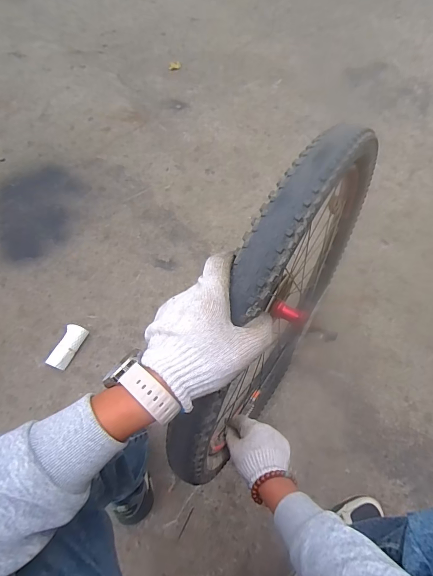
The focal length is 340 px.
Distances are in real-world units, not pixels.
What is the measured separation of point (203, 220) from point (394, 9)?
181.6cm

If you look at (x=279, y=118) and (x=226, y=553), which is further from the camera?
(x=279, y=118)

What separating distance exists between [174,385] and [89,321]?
82.8 cm

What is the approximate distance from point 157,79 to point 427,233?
1.469 m

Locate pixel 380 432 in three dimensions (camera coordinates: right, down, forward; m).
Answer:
(0.405, 0.359, 0.838)

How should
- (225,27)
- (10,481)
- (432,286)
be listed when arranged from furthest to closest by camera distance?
(225,27), (432,286), (10,481)

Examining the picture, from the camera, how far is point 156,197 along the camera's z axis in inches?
50.93

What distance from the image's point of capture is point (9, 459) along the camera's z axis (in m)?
0.272

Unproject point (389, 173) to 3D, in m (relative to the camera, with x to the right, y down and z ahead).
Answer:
(0.665, -0.441, 1.302)

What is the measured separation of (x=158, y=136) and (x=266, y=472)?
4.624ft

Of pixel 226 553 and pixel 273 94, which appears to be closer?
pixel 226 553

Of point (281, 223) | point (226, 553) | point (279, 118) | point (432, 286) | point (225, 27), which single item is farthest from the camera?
point (225, 27)

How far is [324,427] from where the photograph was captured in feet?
2.810

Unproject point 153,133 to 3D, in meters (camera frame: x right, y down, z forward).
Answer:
(-0.282, -0.694, 1.520)

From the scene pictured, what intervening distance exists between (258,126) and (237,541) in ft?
4.943

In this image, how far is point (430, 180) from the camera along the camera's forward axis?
4.270ft

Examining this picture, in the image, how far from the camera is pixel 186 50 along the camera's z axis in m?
1.909

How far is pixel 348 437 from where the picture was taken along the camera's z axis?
84.0cm

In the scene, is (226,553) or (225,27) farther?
(225,27)

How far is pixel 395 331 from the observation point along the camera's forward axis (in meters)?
0.986

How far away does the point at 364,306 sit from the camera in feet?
3.296

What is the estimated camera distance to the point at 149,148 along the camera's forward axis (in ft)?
4.826

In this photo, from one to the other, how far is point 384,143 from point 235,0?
1.642 metres
